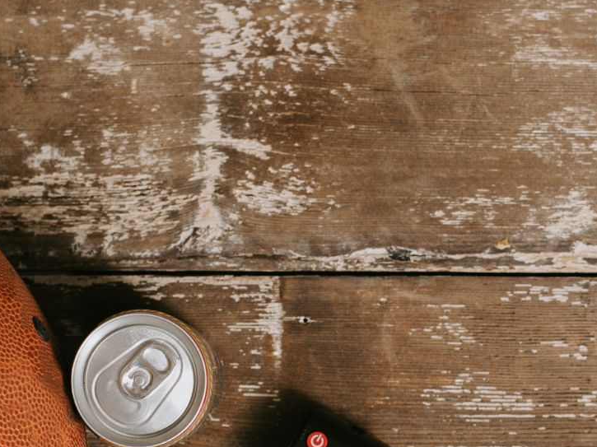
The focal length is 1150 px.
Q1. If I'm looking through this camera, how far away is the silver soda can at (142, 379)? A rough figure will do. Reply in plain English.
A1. From the lens, the silver soda can at (142, 379) is about 521 mm away.

